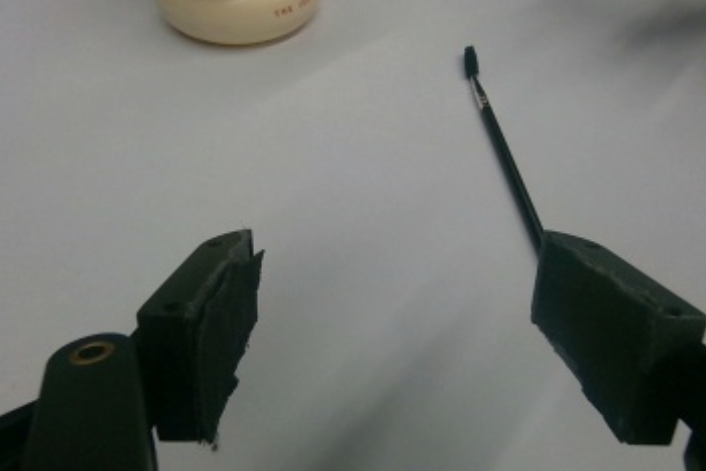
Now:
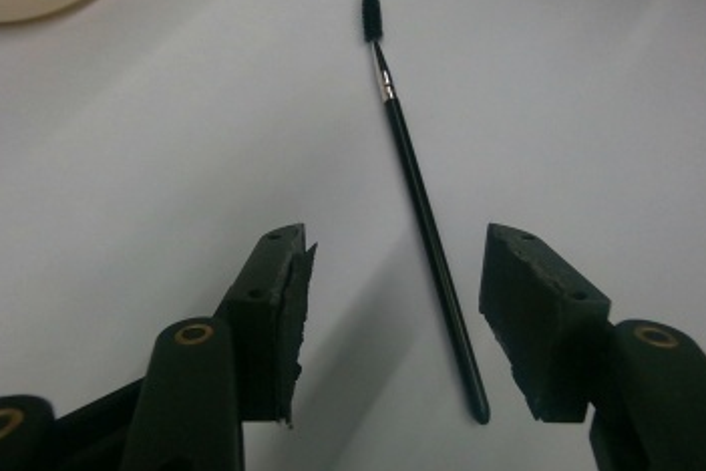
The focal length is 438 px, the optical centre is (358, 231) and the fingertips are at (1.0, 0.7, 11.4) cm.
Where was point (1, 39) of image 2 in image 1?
[220, 55]
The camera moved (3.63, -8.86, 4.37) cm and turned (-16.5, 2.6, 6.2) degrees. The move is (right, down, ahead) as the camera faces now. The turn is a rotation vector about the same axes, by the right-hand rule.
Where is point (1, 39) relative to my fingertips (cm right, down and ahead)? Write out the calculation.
Match in image 1: (220, 55)
Lens distortion: small
With the camera's turn undone = (220, 55) rotated by (16.5, -2.6, -6.2) degrees = (141, -99)
Disparity in x = 141 − 1 = 140 px
Pixels from centre = 141 − 358 = -217 px
Depth = (focal length × move right − pixels from centre × move ahead) / disparity = (438 × 3.63 − (-217) × 4.37) / 140 = (1589.94 − (-948.29)) / 140 = 2538.23 / 140 = 18.1 cm
Right of the camera ≈ -14.9 cm
Down from the camera ≈ -8.0 cm
Offset = (right, down, depth) − fingertips = (-14.9, -8.0, 18.1) − (1.0, 0.7, 11.4) = (-15.9, -8.7, 6.7) cm
Between the fingers? no
